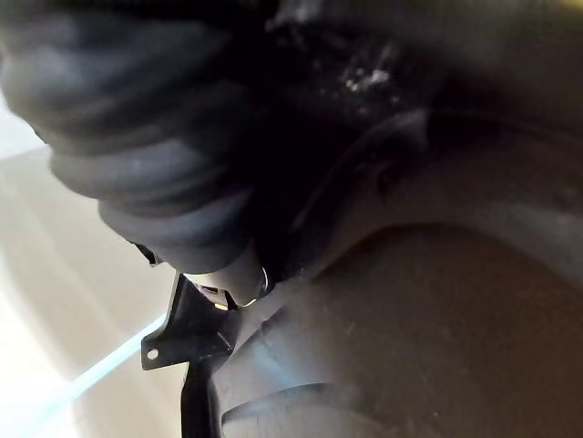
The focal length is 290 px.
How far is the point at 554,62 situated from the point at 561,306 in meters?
0.057

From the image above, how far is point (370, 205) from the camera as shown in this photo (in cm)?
10.2

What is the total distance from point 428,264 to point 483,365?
31 millimetres

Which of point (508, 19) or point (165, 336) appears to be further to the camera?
point (165, 336)

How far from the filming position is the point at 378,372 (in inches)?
3.88

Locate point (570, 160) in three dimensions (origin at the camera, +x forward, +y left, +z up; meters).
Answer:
(0.071, -0.073, 0.018)

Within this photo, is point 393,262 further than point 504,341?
Yes

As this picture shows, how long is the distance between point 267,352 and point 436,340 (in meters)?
0.067

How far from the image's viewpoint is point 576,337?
6.9 cm

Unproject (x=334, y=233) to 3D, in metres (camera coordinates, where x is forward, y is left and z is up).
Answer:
(0.111, -0.022, 0.000)

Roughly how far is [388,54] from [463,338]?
0.266 ft

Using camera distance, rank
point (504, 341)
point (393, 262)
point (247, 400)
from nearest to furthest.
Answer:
point (504, 341), point (393, 262), point (247, 400)

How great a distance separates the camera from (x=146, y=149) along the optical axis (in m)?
0.073

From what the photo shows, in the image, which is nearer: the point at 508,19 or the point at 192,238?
the point at 508,19

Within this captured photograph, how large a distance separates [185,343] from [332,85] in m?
0.135

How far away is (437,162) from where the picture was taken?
0.090 metres

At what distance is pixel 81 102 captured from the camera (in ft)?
0.200

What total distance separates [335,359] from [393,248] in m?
0.046

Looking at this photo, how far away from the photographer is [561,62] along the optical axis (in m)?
0.062

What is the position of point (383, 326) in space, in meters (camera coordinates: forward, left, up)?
(0.100, -0.036, -0.032)

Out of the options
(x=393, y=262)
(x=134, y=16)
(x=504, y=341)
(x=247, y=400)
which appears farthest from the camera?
(x=247, y=400)

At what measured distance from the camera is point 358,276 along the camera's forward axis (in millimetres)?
106

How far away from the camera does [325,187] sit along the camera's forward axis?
4.26 inches
